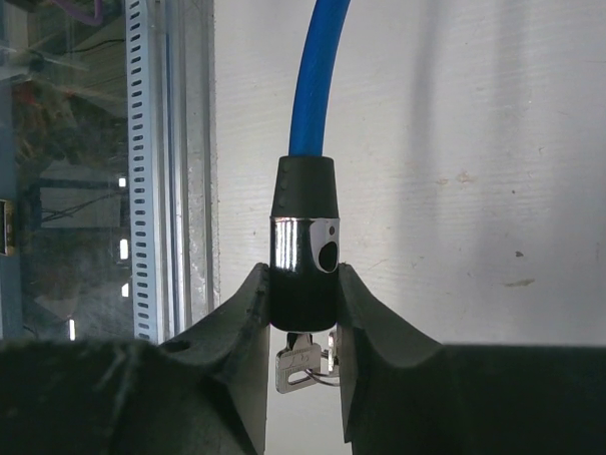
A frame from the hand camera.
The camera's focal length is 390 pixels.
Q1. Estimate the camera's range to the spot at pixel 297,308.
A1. Around 5 inches

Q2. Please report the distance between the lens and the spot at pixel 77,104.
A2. Around 18 inches

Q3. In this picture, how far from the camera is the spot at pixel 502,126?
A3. Around 9 inches

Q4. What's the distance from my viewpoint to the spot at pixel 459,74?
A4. Around 9 inches

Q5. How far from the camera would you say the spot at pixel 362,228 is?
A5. Around 11 inches

